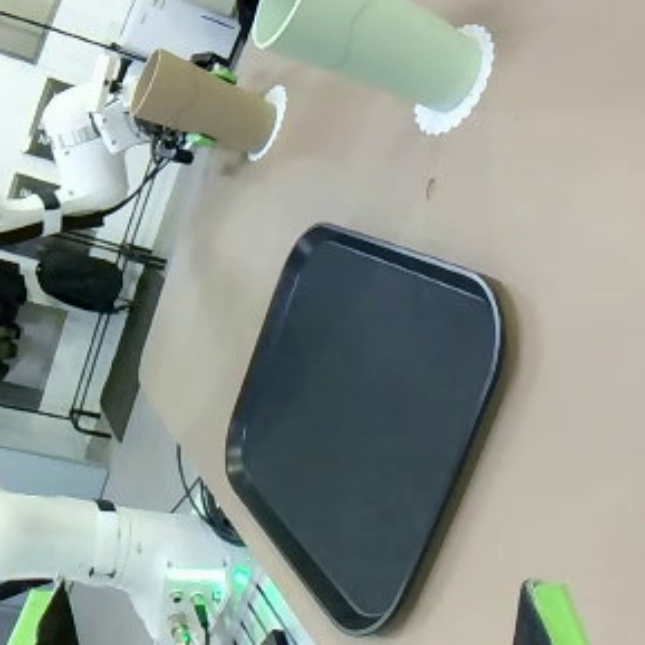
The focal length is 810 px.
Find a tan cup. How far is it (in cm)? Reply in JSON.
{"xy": [184, 97], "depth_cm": 87.6}
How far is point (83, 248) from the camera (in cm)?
426.1
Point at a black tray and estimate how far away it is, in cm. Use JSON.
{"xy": [367, 391], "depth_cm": 61.6}
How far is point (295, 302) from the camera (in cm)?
76.1
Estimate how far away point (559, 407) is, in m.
0.439
